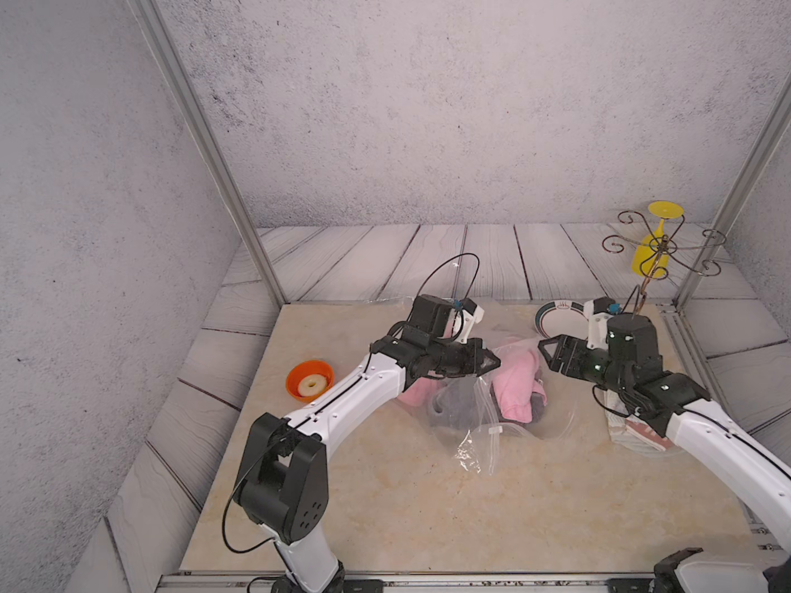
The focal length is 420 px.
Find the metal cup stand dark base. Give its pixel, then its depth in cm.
(664, 246), 90.3 cm
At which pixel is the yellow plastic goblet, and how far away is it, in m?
(652, 258), 0.899 m
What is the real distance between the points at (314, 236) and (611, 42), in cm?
79.3
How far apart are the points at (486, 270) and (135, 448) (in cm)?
87.3
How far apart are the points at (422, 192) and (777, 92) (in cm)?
75.9
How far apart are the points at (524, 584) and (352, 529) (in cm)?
34.4
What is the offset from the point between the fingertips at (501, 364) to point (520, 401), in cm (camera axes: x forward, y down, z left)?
4.5, 8.2, -4.3
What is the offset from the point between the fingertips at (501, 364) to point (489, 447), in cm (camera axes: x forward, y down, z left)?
-1.4, 15.9, 2.5
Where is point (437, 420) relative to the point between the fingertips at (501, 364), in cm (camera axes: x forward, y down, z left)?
4.2, 11.9, 12.8
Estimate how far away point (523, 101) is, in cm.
86.3
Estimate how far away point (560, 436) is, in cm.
91.5
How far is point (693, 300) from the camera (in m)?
1.224
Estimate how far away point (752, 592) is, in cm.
51.0
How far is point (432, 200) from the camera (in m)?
1.034
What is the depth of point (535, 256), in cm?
115.8
